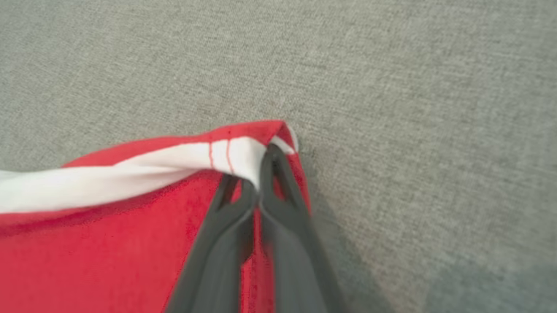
Tell me how far into the scene the point at (45, 206) sits, measured from the camera.
14.8 cm
Tell me how far into the scene the point at (47, 95) sits, measured from the camera.
19.5 cm
Tell me how far into the scene the point at (237, 65) sits, measured from the camera.
15.9 cm
Tell me how far into the scene the point at (486, 128) sits, measured from the camera.
11.9 cm
Tell me how far into the scene the point at (484, 248) sits, measured from the camera.
10.7 cm
Tell me how far into the scene the point at (20, 195) sits, measured from the camera.
15.3 cm
